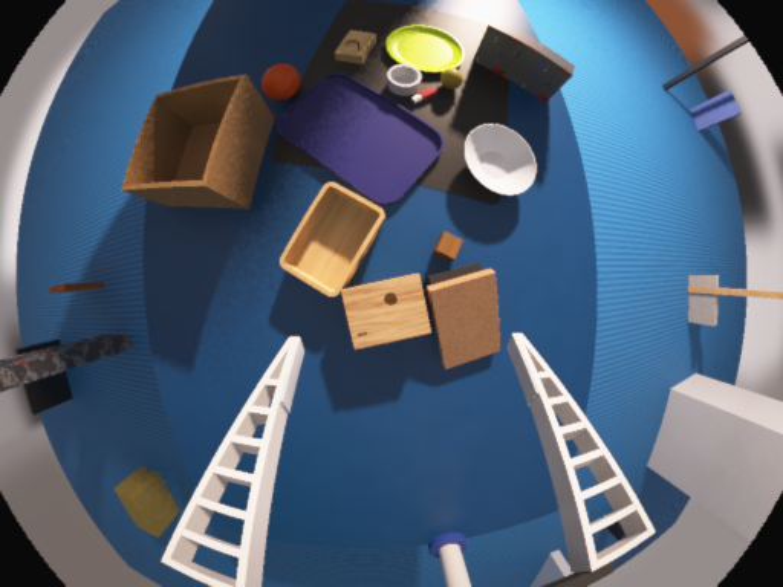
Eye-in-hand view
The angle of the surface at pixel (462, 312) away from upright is 70°.
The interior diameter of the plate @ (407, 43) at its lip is 5.6 inches.
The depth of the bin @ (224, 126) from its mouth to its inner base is 4.6 inches.
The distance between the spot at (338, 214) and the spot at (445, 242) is 6.2 inches.
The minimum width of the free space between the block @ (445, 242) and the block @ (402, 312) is 1.6 inches.
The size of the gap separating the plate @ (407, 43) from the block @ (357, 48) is 0.8 inches.
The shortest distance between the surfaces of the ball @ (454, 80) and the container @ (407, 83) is 1.4 inches.
